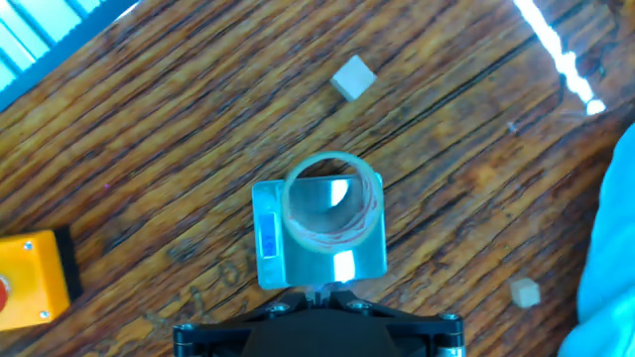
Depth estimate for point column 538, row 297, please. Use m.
0.459

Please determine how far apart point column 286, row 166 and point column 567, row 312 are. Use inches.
12.8

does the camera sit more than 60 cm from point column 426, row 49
No.

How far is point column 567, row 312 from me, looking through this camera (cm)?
46.4

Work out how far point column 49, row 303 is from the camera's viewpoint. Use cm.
37.8

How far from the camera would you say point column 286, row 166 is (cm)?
44.9

